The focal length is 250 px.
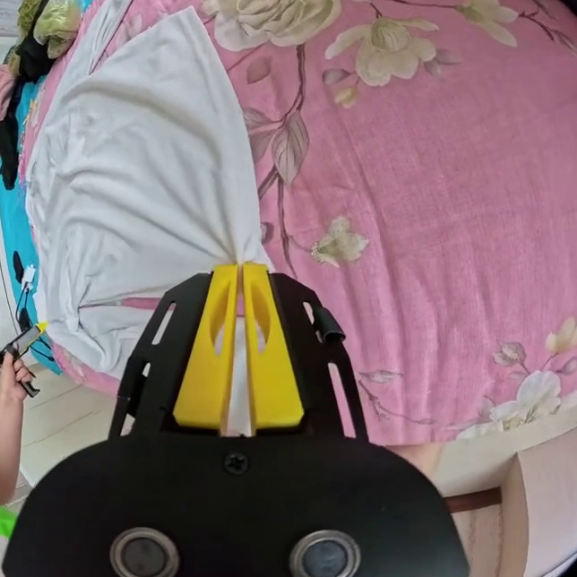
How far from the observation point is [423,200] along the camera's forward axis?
0.472ft

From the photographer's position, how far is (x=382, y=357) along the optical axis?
18.2cm

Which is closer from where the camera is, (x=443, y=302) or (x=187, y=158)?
(x=443, y=302)

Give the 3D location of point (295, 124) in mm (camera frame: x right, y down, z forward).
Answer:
(9, -116, 159)

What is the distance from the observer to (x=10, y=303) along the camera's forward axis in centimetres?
58.1

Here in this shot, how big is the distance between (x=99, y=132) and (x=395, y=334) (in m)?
0.40

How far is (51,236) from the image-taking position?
336mm

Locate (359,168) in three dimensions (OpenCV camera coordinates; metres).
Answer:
(0.049, -0.076, 0.153)

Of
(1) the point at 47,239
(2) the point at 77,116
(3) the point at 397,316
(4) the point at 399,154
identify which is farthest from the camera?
(1) the point at 47,239

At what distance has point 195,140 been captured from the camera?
0.622 feet

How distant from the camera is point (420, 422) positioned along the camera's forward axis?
18.8 centimetres

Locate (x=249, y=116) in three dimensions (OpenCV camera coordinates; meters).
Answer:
(-0.025, -0.134, 0.168)

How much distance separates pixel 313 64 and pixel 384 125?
71mm

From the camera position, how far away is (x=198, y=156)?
0.631 feet

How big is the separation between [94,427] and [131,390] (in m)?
1.47

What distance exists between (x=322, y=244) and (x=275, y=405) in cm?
13.1

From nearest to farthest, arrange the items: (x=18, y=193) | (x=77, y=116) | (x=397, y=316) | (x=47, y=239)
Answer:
(x=397, y=316)
(x=77, y=116)
(x=47, y=239)
(x=18, y=193)

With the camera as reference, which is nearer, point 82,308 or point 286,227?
point 286,227

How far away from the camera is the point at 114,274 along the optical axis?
0.868 feet

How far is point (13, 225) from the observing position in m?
0.52

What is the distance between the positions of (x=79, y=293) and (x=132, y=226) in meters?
0.20

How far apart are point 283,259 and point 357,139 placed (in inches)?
3.95

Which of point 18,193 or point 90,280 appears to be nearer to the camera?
point 90,280
